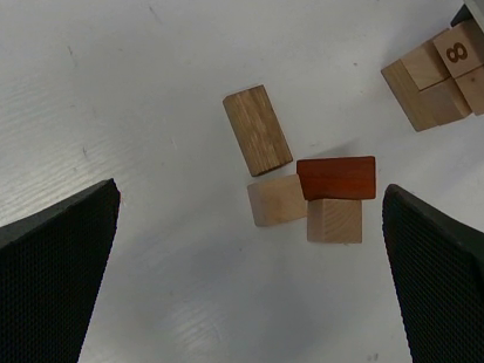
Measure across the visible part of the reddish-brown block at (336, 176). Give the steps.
Actual span ≈ 2.8 cm
Edges: (335, 159), (338, 198)
Span in the image = √((338 - 335)² + (198 - 159)²) = 39 px
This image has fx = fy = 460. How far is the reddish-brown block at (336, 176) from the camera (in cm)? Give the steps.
Distance from the camera = focal length · actual span / span in the image = 460 · 2.8 / 39 = 33.0 cm
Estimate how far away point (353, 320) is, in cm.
33.4
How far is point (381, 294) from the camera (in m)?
0.34
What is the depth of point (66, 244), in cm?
11.4
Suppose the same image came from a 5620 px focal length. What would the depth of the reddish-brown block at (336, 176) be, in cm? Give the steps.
Distance from the camera = focal length · actual span / span in the image = 5620 · 2.8 / 39 = 403.5 cm
